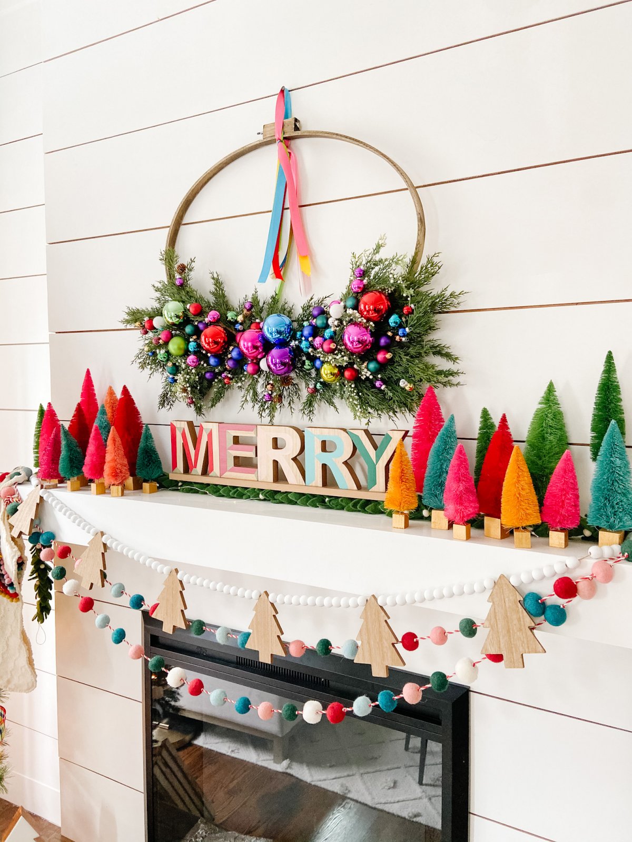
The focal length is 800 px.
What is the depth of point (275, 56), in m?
1.700
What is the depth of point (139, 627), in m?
2.040
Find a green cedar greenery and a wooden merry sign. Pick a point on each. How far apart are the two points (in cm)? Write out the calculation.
Green cedar greenery: at (304, 376), depth: about 167.4 cm
Wooden merry sign: at (282, 457), depth: about 164.2 cm
Offset across the image: about 17.4 cm
Depth offset = 167.4 - 164.2 = 3.2 cm
Distance = sqrt(offset across the image^2 + depth offset^2) = sqrt(17.4^2 + 3.2^2) = 17.7 cm
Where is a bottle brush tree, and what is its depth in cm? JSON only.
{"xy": [545, 440], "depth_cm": 141.1}
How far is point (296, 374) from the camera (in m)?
1.684
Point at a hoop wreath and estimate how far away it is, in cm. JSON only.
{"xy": [304, 338], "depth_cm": 161.7}
